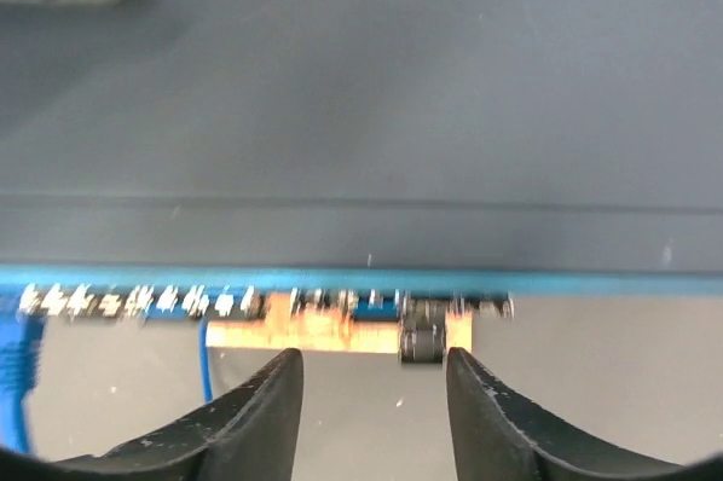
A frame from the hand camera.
[request] Looking at the blue plug at (19,331), would the wooden board at (310,331) have to come closer to the camera or go farther from it to end up there?
A: closer
B: farther
[reply] A
[request] Which horizontal side of the robot's hand does the wooden board at (310,331) occupy in the photo?
A: right
B: left
[reply] B
[request] In the frame, is the wooden board at (310,331) to the right or to the left of the blue plug at (19,331)?
A: left
B: right
[reply] B
